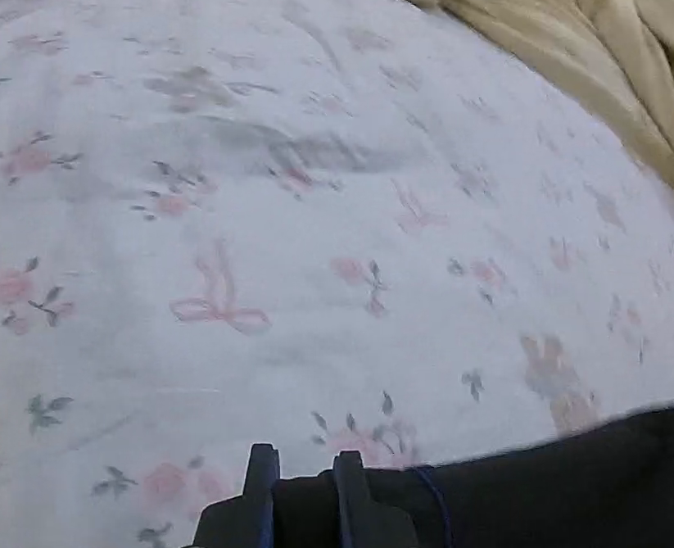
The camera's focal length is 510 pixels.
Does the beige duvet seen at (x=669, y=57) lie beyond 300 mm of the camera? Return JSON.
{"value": true}
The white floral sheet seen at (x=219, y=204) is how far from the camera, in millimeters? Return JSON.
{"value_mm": 283}
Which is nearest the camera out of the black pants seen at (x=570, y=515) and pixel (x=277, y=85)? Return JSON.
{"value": "black pants seen at (x=570, y=515)"}
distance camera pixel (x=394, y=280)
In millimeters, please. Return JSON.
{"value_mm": 291}
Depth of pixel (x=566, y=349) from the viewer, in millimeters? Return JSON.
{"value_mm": 306}
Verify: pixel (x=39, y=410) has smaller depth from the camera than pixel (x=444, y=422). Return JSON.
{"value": true}
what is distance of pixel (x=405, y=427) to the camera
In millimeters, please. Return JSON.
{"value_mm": 227}
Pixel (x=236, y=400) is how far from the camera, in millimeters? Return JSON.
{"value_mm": 206}
